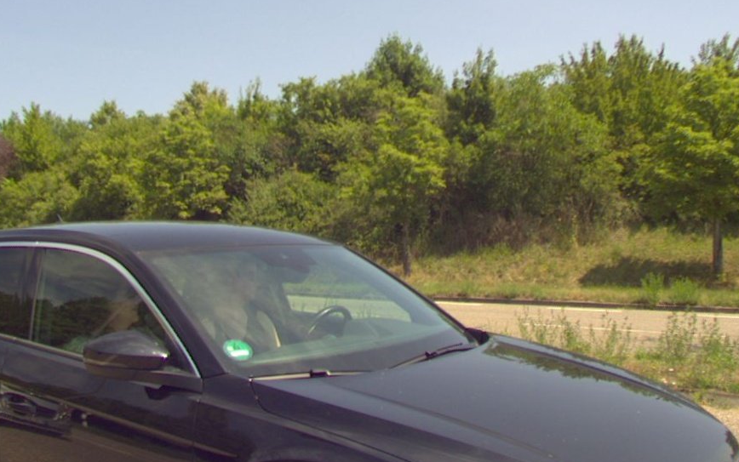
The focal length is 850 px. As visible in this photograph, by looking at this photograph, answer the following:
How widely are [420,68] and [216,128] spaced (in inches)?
409

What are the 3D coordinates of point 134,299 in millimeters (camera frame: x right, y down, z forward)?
(-935, 264, 3302)

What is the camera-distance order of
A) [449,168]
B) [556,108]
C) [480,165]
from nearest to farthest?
[480,165] → [449,168] → [556,108]

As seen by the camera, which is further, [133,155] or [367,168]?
[133,155]

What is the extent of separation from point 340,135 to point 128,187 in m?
10.0

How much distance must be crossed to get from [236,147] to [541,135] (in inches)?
483

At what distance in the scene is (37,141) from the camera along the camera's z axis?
46530 millimetres

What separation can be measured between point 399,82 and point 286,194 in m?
10.5

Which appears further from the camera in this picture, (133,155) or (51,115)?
(51,115)

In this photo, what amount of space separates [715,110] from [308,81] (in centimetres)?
1639

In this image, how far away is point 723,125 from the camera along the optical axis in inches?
1030

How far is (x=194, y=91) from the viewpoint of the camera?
53.5m

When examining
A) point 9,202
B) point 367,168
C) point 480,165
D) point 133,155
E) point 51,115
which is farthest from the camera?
point 51,115

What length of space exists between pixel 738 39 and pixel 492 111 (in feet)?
44.5

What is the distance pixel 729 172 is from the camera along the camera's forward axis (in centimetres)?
2485

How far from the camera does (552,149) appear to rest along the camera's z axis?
2926cm

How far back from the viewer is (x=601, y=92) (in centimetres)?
3223

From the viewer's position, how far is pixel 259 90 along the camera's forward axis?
4133 cm

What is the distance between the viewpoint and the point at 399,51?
40518 millimetres

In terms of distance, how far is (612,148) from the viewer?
102ft

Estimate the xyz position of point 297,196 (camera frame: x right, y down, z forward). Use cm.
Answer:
(-284, -129, 3284)

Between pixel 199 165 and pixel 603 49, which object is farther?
pixel 603 49

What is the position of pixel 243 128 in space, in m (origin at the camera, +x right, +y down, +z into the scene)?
(-5.45, -4.24, 35.81)
